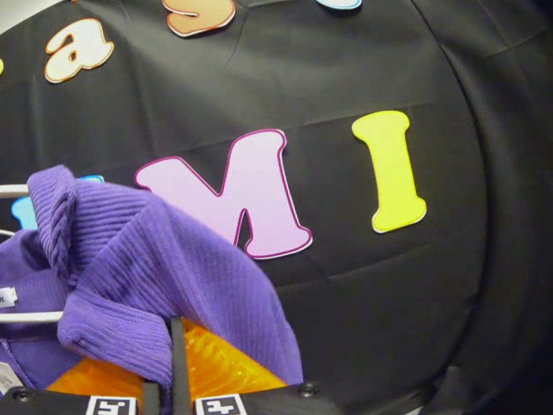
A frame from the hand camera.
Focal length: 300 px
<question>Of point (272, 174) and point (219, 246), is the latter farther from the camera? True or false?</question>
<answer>False</answer>
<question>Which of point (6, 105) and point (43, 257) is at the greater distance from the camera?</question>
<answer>Point (6, 105)</answer>
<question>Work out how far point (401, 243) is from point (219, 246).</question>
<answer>About 22.5 inches</answer>
